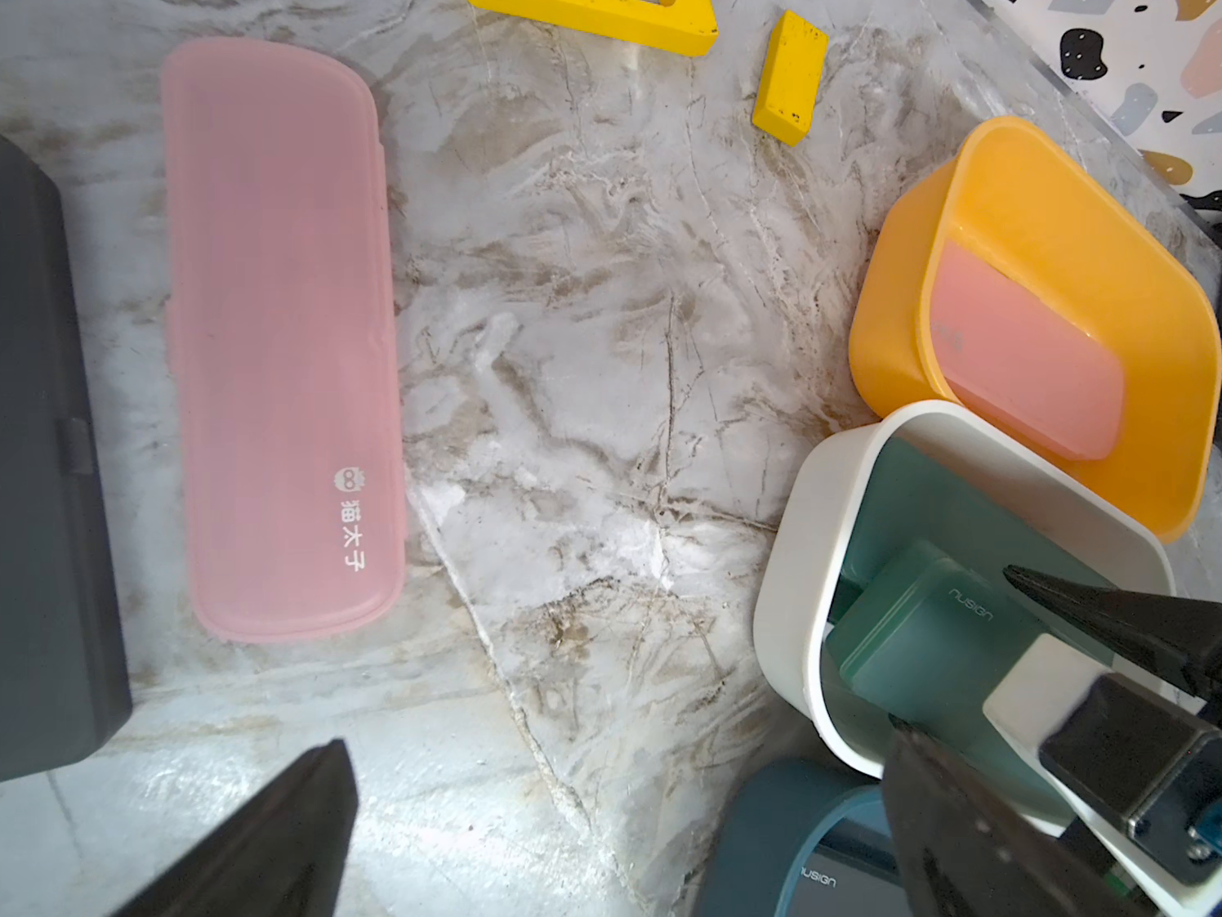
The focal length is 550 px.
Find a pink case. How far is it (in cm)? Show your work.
Location: (282, 279)
Edges: (262, 41), (301, 637)
Span in pixels = √((301 - 262)² + (637 - 41)²) = 597 px
Actual span ≈ 21.7 cm
Depth = focal length × actual span / span in pixels = 550 × 21.7 / 597 = 20.0 cm
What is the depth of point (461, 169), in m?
0.255
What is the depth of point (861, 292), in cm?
32.2
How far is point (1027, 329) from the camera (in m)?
0.349
